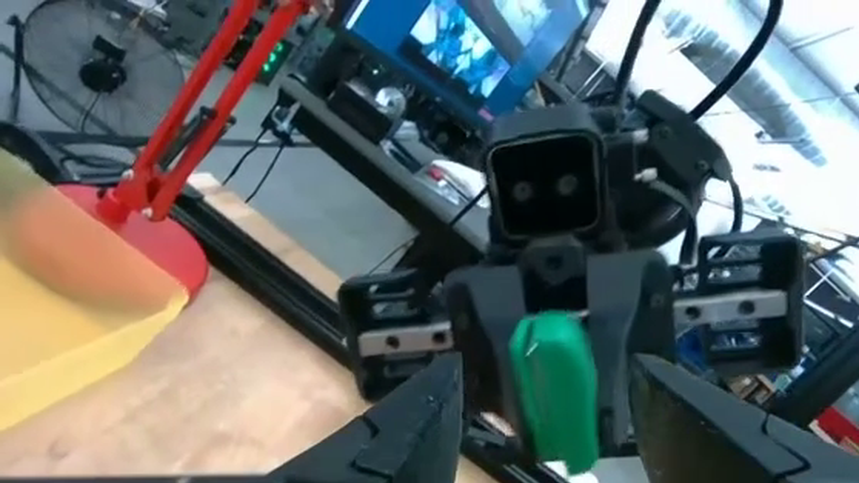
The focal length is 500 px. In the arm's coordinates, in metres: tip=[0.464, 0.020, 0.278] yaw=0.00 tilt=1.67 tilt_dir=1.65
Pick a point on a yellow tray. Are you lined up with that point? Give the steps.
Yellow tray: pixel (90, 300)
Spot straight below the gripper: below the image
Offset right in the image ≈ -0.219 m
Offset up in the image ≈ 0.266 m
Image right, in the arm's axes = (cos(yaw), sin(yaw)) = (cos(0.00), sin(0.00)) = (1.000, 0.000)
Image up, in the arm's axes = (-sin(yaw), cos(yaw)) = (0.000, 1.000)
Move = offset right × image right + offset up × image up = -0.219 × (1.000, 0.000) + 0.266 × (0.000, 1.000) = (-0.219, 0.266) m
Target = tip + move = (0.464, 0.020) + (-0.219, 0.266) = (0.245, 0.286) m
Distance to move = √((-0.219)² + 0.266²) = 0.345 m
Lined up (within 0.02 m)? 0.345 ≥ 0.02, so no
